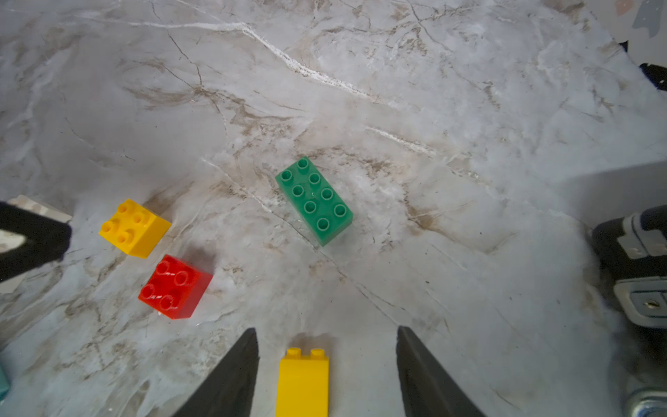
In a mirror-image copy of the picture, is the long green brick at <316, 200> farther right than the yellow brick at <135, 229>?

no

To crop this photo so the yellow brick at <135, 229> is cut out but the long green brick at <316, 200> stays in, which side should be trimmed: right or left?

left

